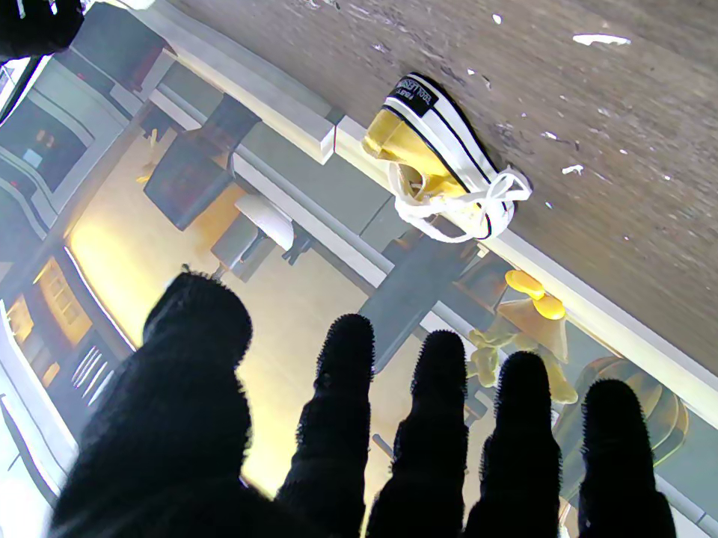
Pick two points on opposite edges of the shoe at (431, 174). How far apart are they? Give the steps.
Real span ≈ 9.2 cm
Opposite edges: (396, 208), (474, 134)
Span in the image = √((474 − 396)² + (208 − 134)²) = 108 px
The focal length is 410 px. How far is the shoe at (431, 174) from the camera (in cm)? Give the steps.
Depth = focal length × real span / span in the image = 410 × 9.2 / 108 = 34.9 cm
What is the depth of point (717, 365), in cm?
45.1
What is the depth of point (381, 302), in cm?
61.8
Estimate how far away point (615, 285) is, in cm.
45.7
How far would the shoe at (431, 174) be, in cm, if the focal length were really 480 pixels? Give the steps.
Depth = focal length × real span / span in the image = 480 × 9.2 / 108 = 40.9 cm
